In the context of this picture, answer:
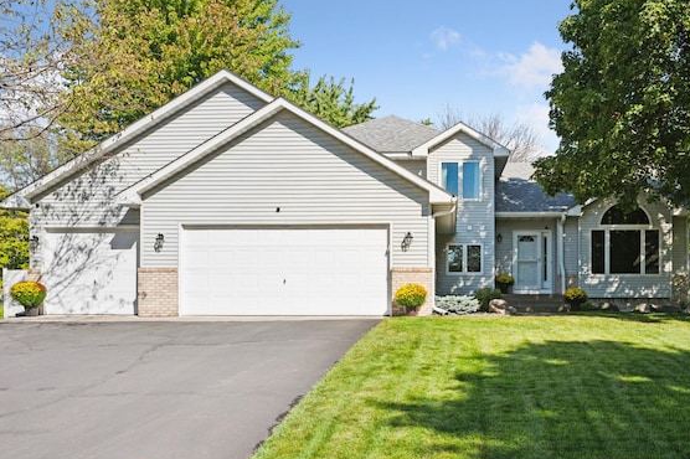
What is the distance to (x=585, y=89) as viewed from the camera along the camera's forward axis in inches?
564

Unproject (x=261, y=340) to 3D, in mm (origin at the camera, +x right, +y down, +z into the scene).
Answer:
(-1664, 2211, 10714)

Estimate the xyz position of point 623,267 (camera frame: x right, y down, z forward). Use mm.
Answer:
(10014, 1360, 19118)

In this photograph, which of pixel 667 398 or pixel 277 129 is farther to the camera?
pixel 277 129

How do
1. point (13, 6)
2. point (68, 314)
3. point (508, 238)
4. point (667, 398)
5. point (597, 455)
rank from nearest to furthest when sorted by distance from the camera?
1. point (597, 455)
2. point (667, 398)
3. point (13, 6)
4. point (68, 314)
5. point (508, 238)

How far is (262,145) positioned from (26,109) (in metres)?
5.61

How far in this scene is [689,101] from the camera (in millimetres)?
12137

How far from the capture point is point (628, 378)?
279 inches

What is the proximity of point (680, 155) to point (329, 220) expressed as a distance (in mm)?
9314

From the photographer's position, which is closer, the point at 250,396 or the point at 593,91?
the point at 250,396

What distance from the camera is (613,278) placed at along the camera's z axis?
1903 centimetres

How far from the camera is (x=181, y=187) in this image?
14.8 m

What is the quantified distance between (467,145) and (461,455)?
16.3 meters

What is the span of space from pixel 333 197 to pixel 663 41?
8.57 m

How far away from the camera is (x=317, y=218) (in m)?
14.5

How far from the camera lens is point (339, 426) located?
17.3 feet

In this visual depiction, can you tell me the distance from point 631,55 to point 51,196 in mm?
16423

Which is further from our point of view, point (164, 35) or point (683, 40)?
point (164, 35)

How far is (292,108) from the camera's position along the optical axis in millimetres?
14493

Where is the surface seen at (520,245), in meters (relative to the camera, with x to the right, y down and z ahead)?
(6.63, 0.59, 20.19)

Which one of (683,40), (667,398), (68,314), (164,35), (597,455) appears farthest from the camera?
(164,35)

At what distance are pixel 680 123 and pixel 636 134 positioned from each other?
1059 mm

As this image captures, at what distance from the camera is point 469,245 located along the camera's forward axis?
1960 cm
